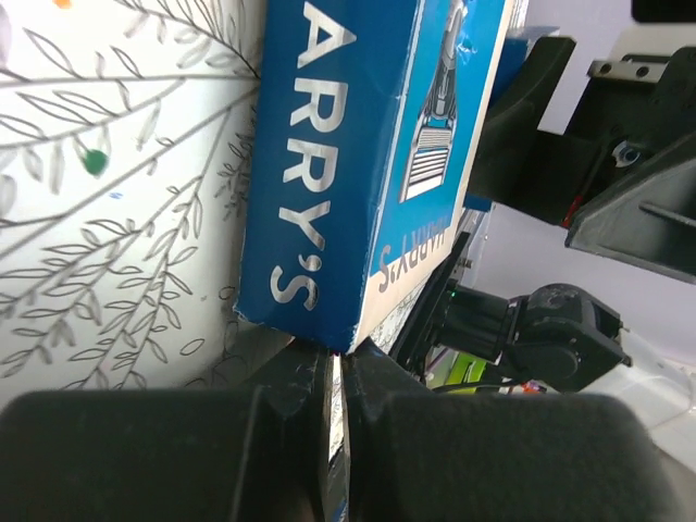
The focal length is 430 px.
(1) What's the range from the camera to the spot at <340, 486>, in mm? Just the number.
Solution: 278
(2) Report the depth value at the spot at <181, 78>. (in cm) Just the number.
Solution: 7.7
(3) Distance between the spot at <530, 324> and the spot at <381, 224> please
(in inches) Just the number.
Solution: 11.9
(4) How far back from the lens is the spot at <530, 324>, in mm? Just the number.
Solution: 353
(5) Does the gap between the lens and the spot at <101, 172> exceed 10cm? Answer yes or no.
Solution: No
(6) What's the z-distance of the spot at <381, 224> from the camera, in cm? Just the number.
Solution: 9.5
